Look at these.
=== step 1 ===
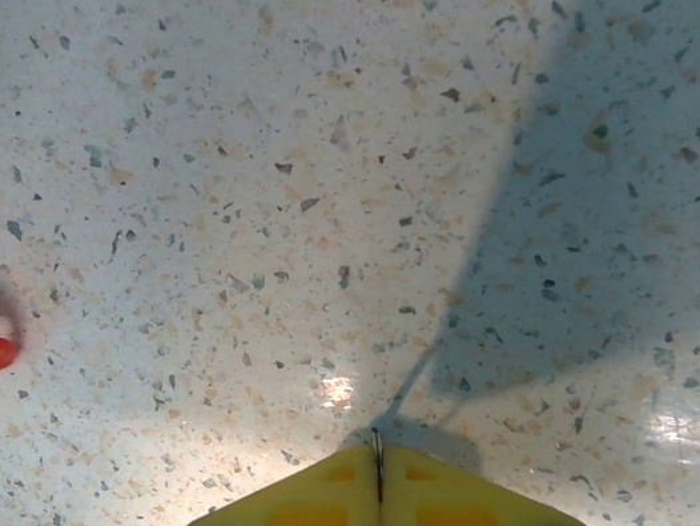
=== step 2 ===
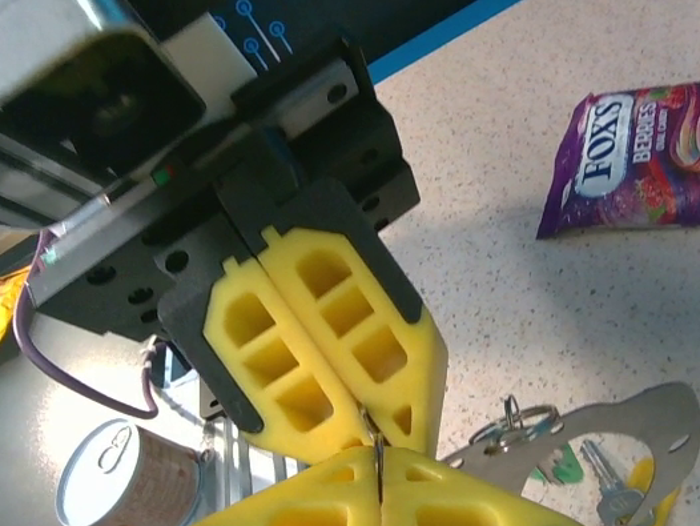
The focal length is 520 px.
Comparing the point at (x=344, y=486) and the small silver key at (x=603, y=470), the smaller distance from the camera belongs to the point at (x=344, y=486).
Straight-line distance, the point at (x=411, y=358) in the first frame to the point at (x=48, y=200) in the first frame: 8.0 centimetres.
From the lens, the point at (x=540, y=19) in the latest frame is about 54.1 centimetres away.
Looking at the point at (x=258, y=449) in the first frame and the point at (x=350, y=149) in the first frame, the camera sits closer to the point at (x=350, y=149) in the first frame.
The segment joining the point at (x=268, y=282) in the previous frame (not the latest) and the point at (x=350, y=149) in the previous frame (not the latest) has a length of 2.9 centimetres.
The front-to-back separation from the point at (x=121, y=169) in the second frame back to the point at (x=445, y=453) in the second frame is 21.3 centimetres.
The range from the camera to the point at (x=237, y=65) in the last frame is 13.0 centimetres.
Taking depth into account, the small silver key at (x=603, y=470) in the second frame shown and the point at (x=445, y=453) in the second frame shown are 9.1 centimetres apart.
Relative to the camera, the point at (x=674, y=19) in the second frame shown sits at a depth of 44.6 centimetres.
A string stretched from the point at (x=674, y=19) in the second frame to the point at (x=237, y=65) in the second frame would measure 47.3 centimetres.
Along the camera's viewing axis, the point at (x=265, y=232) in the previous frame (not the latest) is 9.7 centimetres out.
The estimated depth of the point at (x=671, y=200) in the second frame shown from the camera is 31.8 centimetres.
